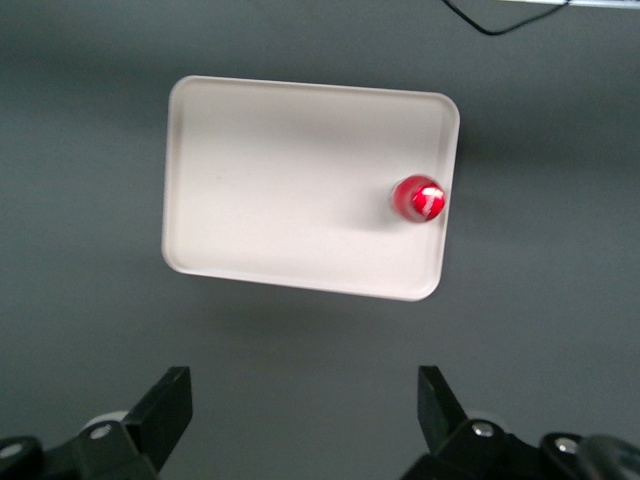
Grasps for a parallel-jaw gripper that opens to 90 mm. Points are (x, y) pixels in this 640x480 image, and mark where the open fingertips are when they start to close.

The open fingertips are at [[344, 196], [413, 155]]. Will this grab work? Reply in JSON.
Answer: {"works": false, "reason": "misses"}

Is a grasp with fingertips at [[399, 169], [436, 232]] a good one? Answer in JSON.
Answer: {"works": true}

